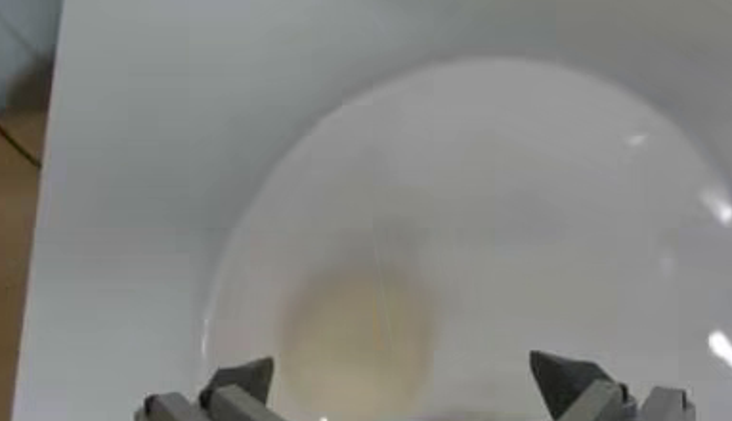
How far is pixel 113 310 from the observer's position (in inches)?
12.53

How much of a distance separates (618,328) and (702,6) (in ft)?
0.630

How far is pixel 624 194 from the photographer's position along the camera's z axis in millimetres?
350

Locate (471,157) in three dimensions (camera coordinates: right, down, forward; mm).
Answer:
(56, -28, 336)

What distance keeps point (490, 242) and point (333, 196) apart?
0.294 feet

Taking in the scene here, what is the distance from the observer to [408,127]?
1.070 ft

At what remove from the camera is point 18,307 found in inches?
39.43

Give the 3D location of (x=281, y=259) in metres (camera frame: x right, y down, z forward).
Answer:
(-0.043, 0.025, 0.321)

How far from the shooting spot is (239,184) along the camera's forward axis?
1.072 ft

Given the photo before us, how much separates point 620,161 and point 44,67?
2.512 feet

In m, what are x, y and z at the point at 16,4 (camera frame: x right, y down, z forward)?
(-0.430, -0.252, 0.781)

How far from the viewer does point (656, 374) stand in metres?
0.358

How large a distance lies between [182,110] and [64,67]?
0.060 metres

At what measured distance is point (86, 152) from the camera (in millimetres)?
315

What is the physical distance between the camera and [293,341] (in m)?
0.327

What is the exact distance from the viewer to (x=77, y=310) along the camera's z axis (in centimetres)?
31.6

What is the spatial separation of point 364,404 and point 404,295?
62 millimetres

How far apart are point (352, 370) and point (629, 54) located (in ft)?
0.770
